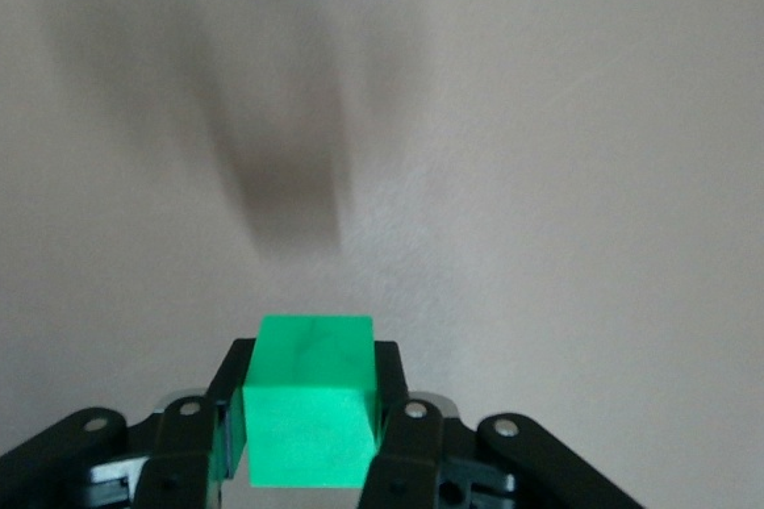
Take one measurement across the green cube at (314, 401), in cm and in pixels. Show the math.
Actual size ≈ 3.2 cm
Edges: (245, 401), (375, 401)
Apparent size = 375 − 245 = 130 px
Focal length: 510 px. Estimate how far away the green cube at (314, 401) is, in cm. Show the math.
Distance from the camera = focal length × actual size / apparent size = 510 × 3.2 / 130 = 12.6 cm
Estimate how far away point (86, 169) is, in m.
0.208
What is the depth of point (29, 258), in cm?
22.1
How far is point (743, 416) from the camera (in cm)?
25.6
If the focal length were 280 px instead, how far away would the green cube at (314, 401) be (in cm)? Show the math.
Distance from the camera = focal length × actual size / apparent size = 280 × 3.2 / 130 = 6.9 cm
